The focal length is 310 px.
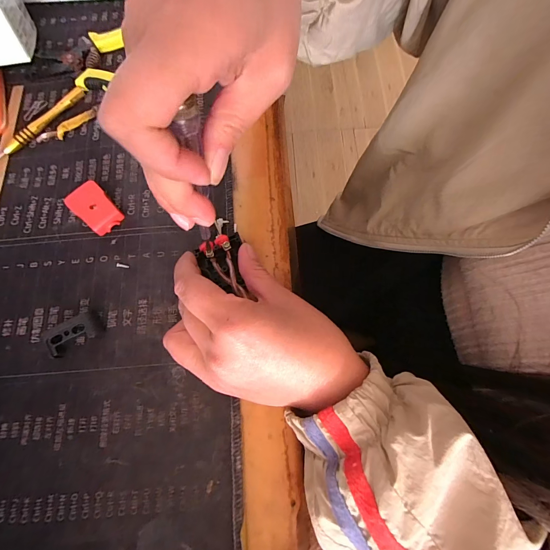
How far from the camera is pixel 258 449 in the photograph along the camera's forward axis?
208mm

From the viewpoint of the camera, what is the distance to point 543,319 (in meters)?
0.19

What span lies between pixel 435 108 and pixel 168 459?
0.33 m

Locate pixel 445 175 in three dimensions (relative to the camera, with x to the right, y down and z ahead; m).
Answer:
(0.139, -0.080, 0.248)

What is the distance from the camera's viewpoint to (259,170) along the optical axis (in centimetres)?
27.3

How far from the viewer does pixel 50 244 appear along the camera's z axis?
253 mm

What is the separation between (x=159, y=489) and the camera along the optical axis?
20.0 cm

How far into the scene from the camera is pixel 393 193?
327 millimetres

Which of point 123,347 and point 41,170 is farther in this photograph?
point 41,170

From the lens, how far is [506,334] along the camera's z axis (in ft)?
0.71

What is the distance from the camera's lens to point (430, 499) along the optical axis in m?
0.15

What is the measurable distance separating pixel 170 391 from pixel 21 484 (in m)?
0.11

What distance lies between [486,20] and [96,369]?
0.35 m

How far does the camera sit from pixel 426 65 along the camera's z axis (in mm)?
233

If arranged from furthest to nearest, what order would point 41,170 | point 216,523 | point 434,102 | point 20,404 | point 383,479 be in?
point 41,170
point 434,102
point 20,404
point 216,523
point 383,479

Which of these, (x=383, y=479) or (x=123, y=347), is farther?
(x=123, y=347)

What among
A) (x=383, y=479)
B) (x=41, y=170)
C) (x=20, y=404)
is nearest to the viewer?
(x=383, y=479)

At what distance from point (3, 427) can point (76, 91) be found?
0.29m

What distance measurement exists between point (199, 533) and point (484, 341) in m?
0.24

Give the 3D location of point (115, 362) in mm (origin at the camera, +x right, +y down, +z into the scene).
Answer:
(-117, 64, 224)

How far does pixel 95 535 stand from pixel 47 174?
0.28m

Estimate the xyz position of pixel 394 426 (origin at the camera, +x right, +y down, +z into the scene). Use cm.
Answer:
(6.3, 8.0, 16.2)

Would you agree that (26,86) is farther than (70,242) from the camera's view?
Yes
